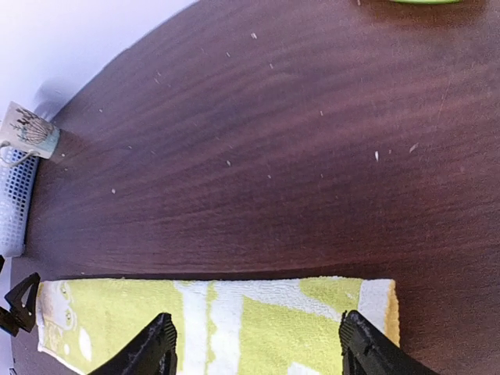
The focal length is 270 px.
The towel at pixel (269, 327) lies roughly 55 millimetres from the fingertips.
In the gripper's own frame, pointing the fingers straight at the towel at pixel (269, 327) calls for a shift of 8 millimetres to the right and 44 millimetres down.
